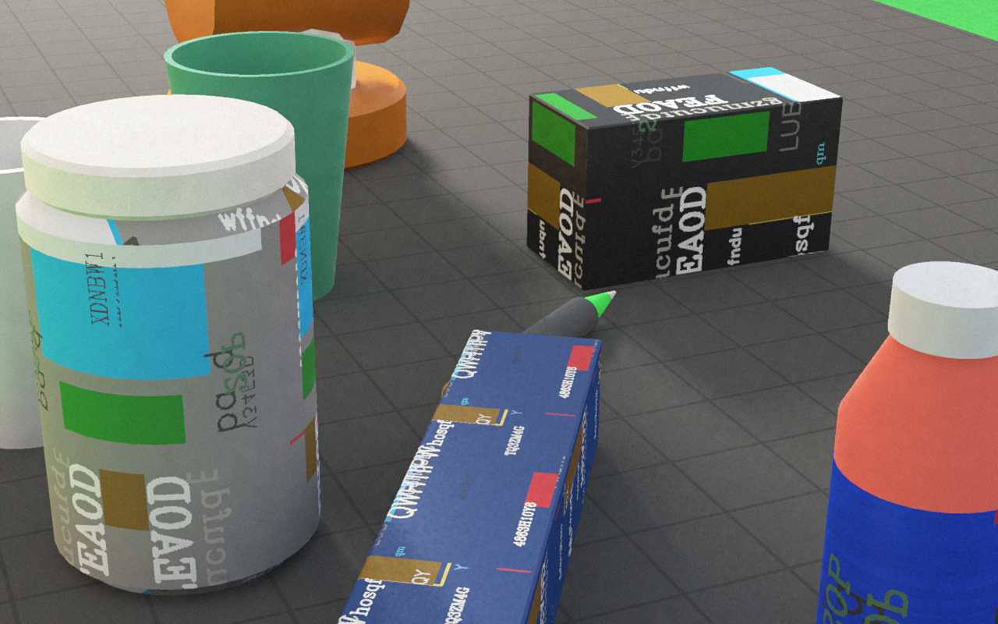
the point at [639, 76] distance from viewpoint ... 1040 mm
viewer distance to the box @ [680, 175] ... 694 mm
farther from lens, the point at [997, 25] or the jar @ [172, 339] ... The point at [997, 25]
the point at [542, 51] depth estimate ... 1100 mm
